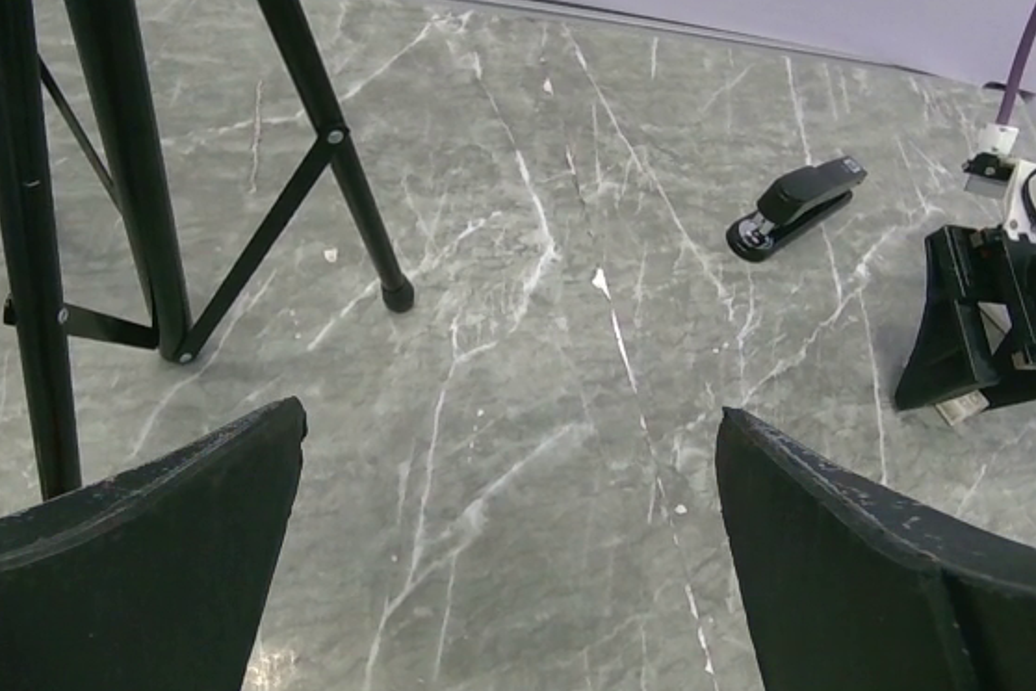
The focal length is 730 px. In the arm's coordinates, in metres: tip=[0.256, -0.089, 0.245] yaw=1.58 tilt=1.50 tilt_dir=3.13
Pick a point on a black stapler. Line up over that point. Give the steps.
Black stapler: at (808, 194)
Where the gripper would land: (374, 654)
Error right in the picture: about 0.256 m
Error up in the picture: about 0.314 m
Picture right, in the arm's axes = (cos(yaw), sin(yaw)) = (cos(1.58), sin(1.58)) = (-0.009, 1.000)
Picture up, in the arm's axes = (-sin(yaw), cos(yaw)) = (-1.000, -0.009)
Move = error right * picture right + error up * picture up = 0.256 * (-0.009, 1.000) + 0.314 * (-1.000, -0.009) = (-0.316, 0.253) m
New position = tip + move = (0.256, -0.089) + (-0.316, 0.253) = (-0.060, 0.164) m
Length of the move = sqrt((-0.316)^2 + 0.253^2) = 0.405 m
Lined up already (within 0.02 m)? 0.405 >= 0.02, so no
